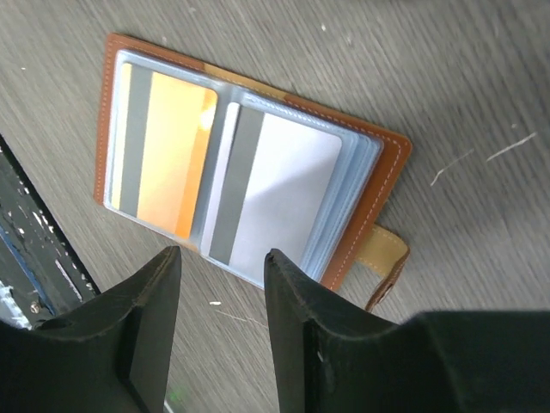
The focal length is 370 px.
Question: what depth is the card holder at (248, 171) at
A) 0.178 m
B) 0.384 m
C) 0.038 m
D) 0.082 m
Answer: A)

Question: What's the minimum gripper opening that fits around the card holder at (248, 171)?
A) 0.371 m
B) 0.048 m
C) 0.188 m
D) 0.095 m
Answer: D)

